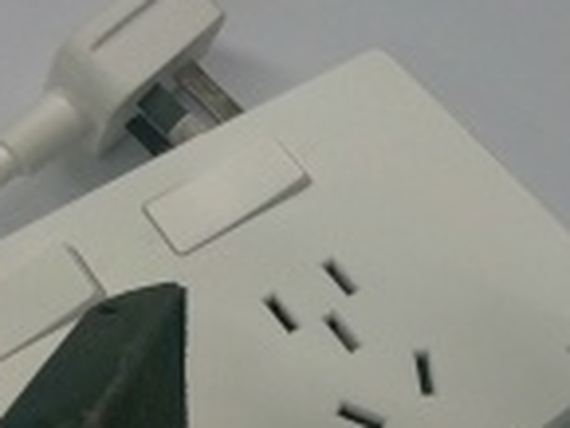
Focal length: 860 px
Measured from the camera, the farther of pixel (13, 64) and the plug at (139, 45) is pixel (13, 64).
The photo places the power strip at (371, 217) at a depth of 160 mm.
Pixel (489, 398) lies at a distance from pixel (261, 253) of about 48 mm.
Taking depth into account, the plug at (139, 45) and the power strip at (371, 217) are 58 mm apart.
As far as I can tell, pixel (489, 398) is 140 mm from the camera.
